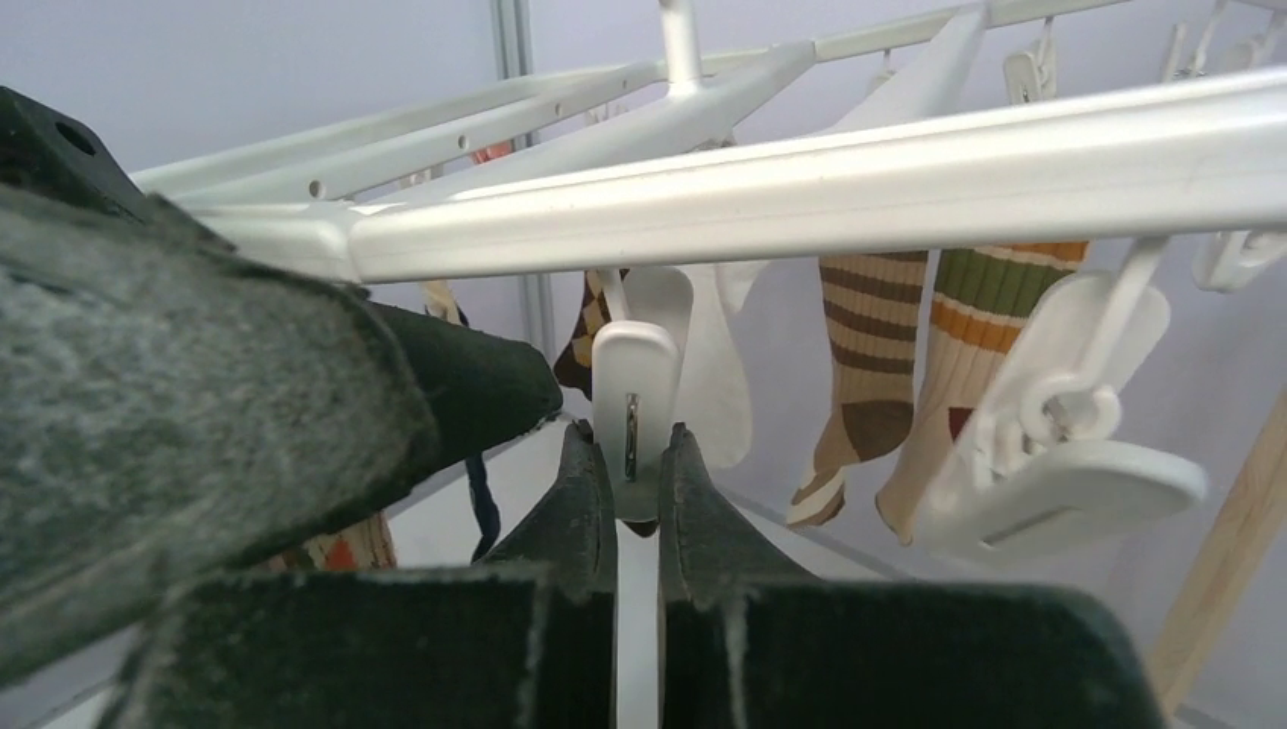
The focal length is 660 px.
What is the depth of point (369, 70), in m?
0.648
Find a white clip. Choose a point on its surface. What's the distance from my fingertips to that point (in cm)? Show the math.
Where the fingertips would meet: at (641, 439), depth ≈ 14.9 cm
White clip: at (636, 353), depth ≈ 11.9 cm
Forward = object depth − fingertip depth = 11.9 − 14.9 = -3.0 cm
Right of the fingertips ≈ -0.1 cm
Down from the fingertips ≈ -1.9 cm
Total distance = √(forward² + right² + down²) = √((-3.0)² + (-0.1)² + (-1.9)²) = 3.6 cm
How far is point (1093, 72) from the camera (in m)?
0.443
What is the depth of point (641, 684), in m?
0.104
